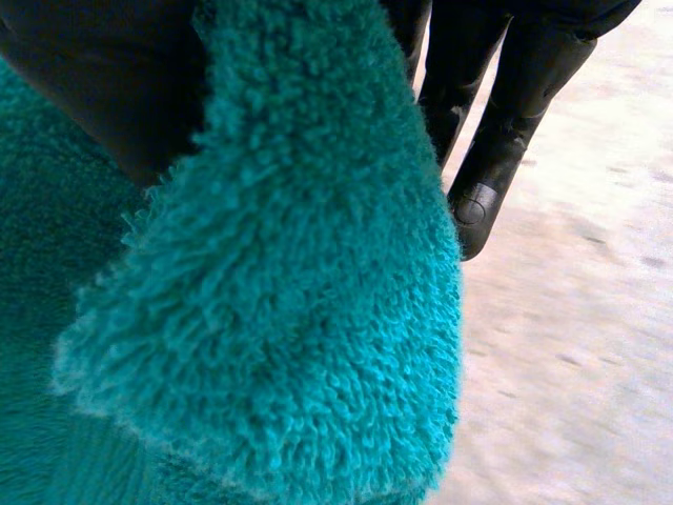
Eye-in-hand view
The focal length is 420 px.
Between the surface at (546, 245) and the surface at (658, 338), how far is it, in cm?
Roughly 14.7 cm in a straight line.
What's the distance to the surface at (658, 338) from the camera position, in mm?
Its depth is about 441 mm.
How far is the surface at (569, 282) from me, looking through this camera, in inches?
The depth is 18.7 in.
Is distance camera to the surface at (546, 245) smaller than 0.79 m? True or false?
True.
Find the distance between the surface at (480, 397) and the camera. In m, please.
It's about 0.452 m away.
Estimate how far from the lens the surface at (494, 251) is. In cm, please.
Depth: 50.1 cm.
